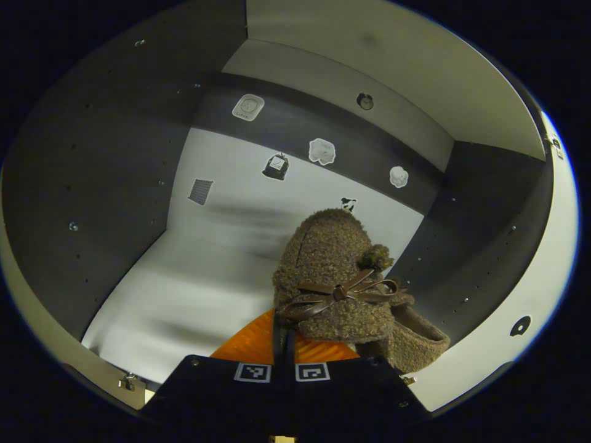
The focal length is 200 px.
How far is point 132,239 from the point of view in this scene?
6.79 inches

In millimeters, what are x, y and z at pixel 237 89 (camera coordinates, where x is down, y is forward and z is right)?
(-219, 216, -80)

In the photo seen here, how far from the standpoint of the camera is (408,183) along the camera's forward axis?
1.067 ft

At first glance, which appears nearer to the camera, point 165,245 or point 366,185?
point 165,245

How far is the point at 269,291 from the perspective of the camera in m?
0.278

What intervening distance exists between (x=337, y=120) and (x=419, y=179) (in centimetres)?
20.9

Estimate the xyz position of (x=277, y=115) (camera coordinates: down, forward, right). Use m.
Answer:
(-0.174, 0.245, -0.023)

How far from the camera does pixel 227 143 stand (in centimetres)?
25.2

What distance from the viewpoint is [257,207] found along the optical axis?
0.302 m

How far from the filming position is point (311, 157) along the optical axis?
0.924ft

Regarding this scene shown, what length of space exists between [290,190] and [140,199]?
212 mm

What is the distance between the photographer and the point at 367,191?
320 millimetres

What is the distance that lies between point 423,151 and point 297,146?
24.9 centimetres

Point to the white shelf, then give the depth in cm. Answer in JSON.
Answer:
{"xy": [180, 301], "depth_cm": 18.9}

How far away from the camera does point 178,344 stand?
0.131 m

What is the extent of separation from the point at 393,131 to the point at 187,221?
394 mm

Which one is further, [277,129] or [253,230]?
[253,230]

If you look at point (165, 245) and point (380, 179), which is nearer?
point (165, 245)

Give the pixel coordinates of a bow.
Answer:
(340, 293)
